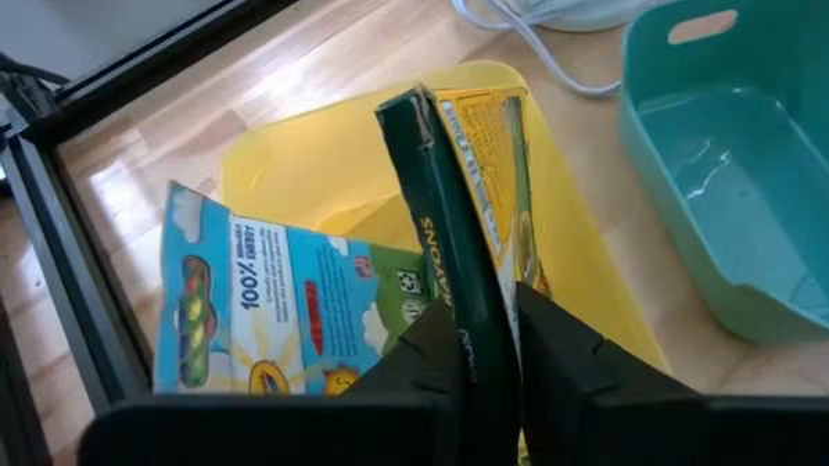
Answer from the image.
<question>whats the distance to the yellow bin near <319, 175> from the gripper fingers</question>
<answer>about 16.2 cm</answer>
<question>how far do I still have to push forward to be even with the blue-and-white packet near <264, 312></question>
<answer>about 2.1 cm</answer>
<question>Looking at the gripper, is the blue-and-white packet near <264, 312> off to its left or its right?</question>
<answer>left</answer>
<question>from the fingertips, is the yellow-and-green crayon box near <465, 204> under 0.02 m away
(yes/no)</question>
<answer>no</answer>
